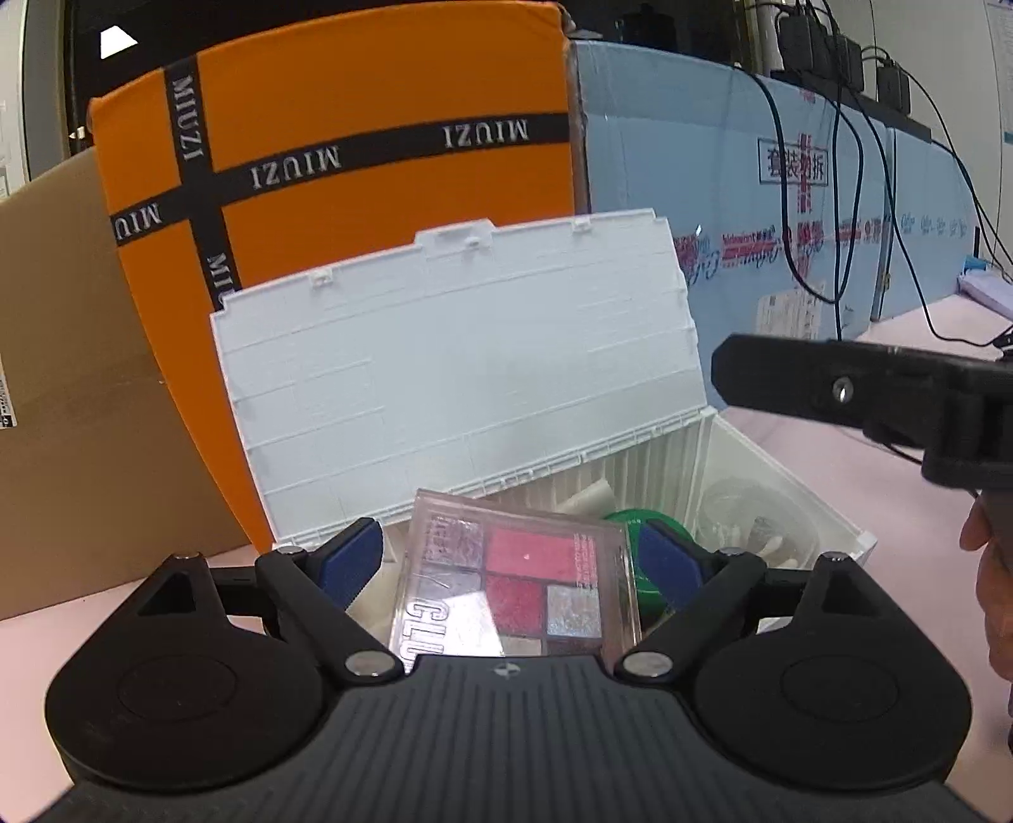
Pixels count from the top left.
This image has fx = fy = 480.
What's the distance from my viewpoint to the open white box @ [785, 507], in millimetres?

177 millimetres

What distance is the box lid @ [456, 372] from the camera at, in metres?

0.188 metres

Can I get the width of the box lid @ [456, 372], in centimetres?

11.0 centimetres

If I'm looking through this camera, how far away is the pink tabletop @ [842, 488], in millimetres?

283 millimetres

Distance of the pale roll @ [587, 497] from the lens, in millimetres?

197 millimetres

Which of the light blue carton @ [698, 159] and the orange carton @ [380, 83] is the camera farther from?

The light blue carton

